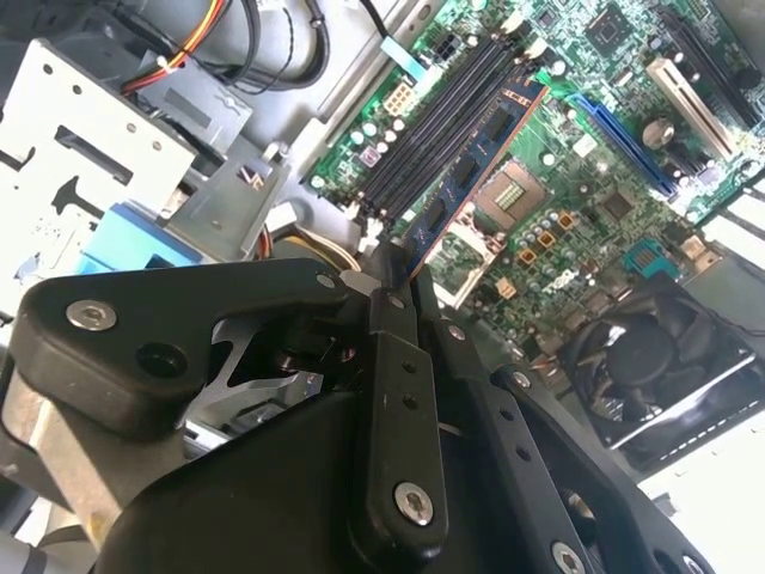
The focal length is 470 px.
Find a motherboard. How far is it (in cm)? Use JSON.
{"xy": [641, 140], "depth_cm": 32.0}
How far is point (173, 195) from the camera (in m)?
0.217
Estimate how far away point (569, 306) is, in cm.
38.8
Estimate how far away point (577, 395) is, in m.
0.313
